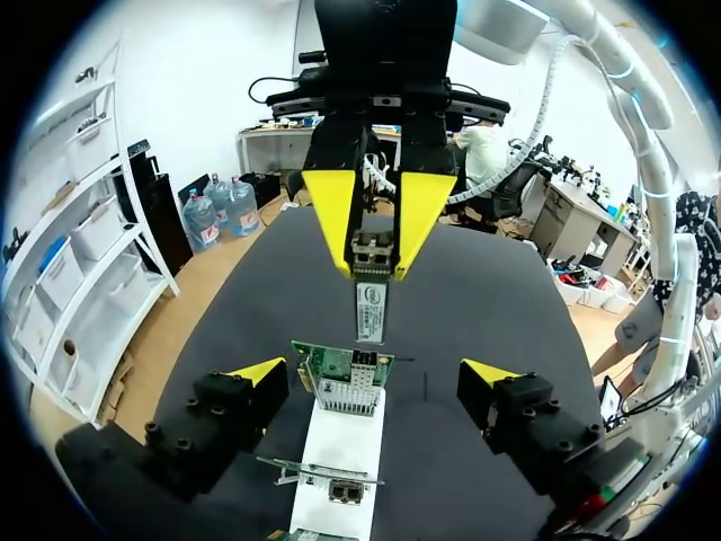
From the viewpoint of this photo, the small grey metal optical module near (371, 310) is 12.6 centimeters away.
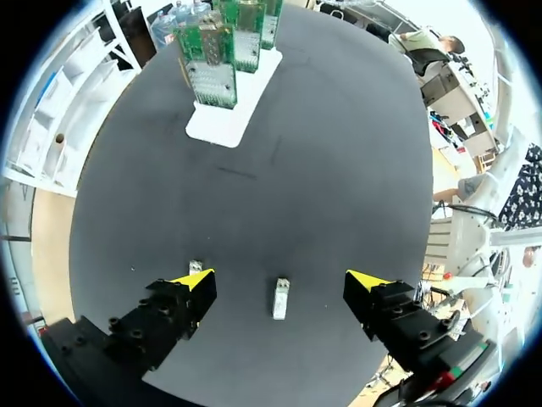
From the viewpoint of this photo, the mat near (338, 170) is 24.4 centimeters away.
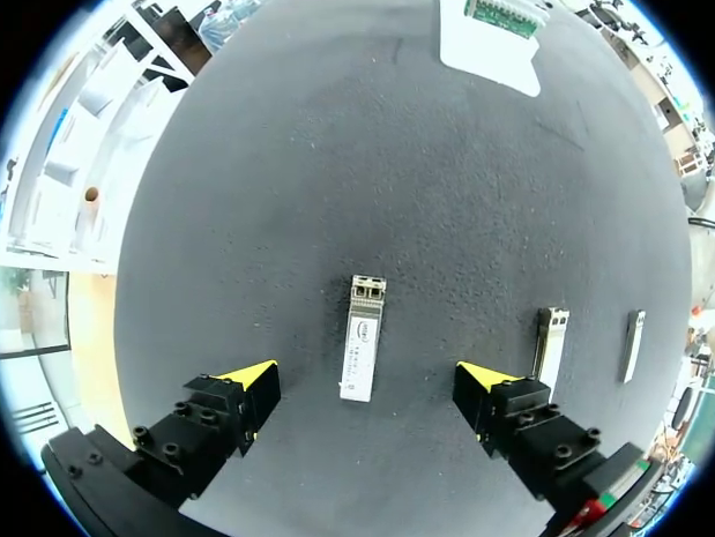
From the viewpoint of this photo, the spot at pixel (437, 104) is 11.6 centimeters away.
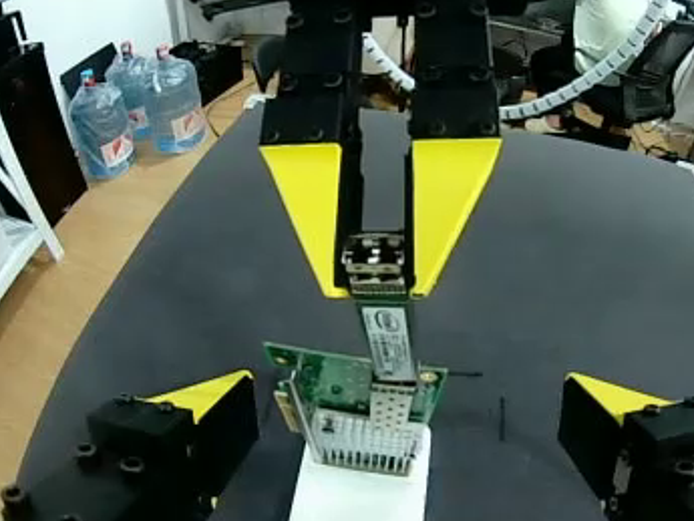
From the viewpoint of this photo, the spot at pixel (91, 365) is 29.8 centimeters away.
